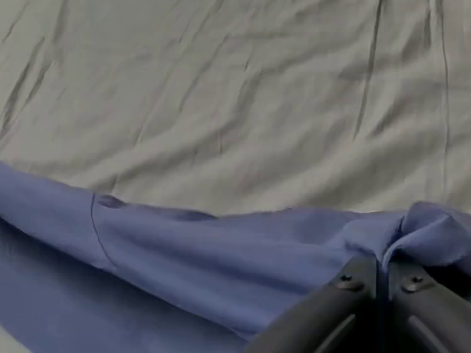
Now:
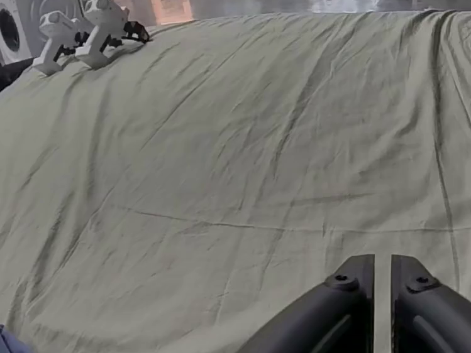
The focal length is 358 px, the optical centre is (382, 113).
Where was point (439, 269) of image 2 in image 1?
[344, 115]
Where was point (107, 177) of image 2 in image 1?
[75, 19]
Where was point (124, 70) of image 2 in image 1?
out of view
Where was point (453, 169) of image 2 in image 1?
[392, 20]
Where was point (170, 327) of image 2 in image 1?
[101, 149]
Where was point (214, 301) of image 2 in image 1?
[139, 126]
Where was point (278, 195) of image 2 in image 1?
[216, 30]
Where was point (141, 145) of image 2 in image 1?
out of view
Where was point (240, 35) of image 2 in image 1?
out of view
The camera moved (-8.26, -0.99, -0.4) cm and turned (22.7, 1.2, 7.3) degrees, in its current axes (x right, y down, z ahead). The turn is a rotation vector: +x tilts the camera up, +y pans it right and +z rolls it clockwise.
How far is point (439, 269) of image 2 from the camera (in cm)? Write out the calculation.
Match in image 1: (344, 115)
Lens distortion: too large to triangulate
Depth ≈ 29.1 cm
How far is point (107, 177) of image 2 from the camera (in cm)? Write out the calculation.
Match in image 1: (75, 19)
Lens distortion: too large to triangulate
Depth ≈ 38.2 cm
